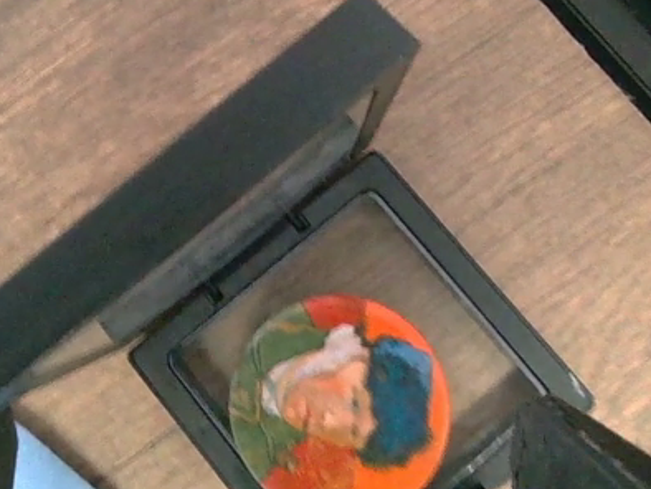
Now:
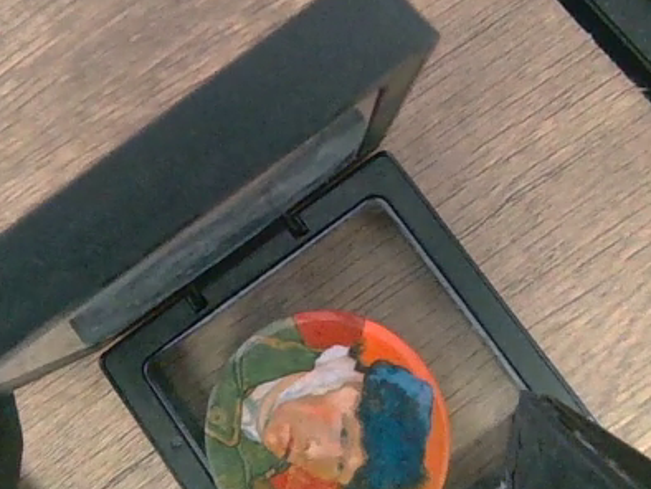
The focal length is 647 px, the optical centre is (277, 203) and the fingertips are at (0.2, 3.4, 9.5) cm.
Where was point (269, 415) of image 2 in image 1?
[287, 392]
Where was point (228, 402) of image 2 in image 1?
[249, 383]
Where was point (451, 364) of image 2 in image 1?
[448, 337]
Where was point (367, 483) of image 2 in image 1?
[379, 446]
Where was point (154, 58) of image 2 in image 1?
[190, 60]
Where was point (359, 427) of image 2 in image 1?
[368, 397]
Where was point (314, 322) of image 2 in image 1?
[321, 306]
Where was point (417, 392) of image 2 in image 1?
[417, 362]
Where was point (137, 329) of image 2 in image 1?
[161, 325]
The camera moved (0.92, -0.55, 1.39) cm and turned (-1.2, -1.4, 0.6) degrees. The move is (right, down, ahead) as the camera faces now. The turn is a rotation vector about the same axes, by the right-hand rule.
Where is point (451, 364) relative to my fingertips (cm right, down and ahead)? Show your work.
Same point in image 1: (448, 337)
Lens distortion: small
Without the rotation = (448, 337) rotated by (1.2, 1.4, -0.6) degrees = (466, 322)
Disparity in y = 322 − 364 = -42 px
Pixels from centre = 322 − 203 = 119 px
Depth = (focal length × move down − pixels from centre × move ahead) / disparity = (647 × (-0.55) − 119 × 1.39) / (-42) = (-355.85 − 165.41) / (-42) = -521.26 / (-42) = 12.4 cm
Right of the camera = (x − centre x) × depth / focal length = (451 − 277) × 12.4 / 647 = 3.3 cm
Down from the camera = (y − centre y) × depth / focal length = (364 − 203) × 12.4 / 647 = 3.1 cm
From the fingertips = (right, down, depth) − fingertips = (3.3, 3.1, 12.4) − (0.2, 3.4, 9.5) = (3.1, -0.3, 2.9) cm
Would closing now pinch that exact spot? no
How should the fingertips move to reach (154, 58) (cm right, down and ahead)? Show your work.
Same point in image 1: (190, 60)
Lens distortion: small
Without the rotation = (190, 60) rotated by (1.2, 1.4, -0.6) degrees = (204, 47)
Disparity in x = 204 − 154 = 50 px
Pixels from centre = 204 − 277 = -73 px
Depth = (focal length × move right − pixels from centre × move ahead) / disparity = (647 × 0.92 − (-73) × 1.39) / 50 = (595.24 − (-101.47)) / 50 = 696.71 / 50 = 13.9 cm
Right of the camera = (x − centre x) × depth / focal length = (154 − 277) × 13.9 / 647 = -2.6 cm
Down from the camera = (y − centre y) × depth / focal length = (58 − 203) × 13.9 / 647 = -3.1 cm
From the fingertips = (right, down, depth) − fingertips = (-2.6, -3.1, 13.9) − (0.2, 3.4, 9.5) = (-2.8, -6.5, 4.4) cm
Would closing now pinch that exact spot? no
